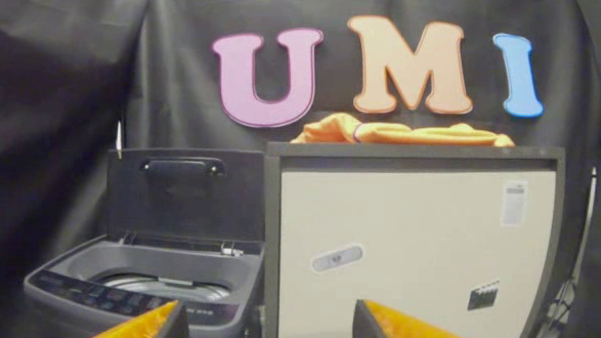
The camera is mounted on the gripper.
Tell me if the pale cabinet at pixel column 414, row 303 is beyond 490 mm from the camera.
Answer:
no
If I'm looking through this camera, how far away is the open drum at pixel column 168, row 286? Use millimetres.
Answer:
607 mm
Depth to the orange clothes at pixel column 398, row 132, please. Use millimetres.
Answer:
329 mm
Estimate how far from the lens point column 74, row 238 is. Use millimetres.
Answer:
624 mm
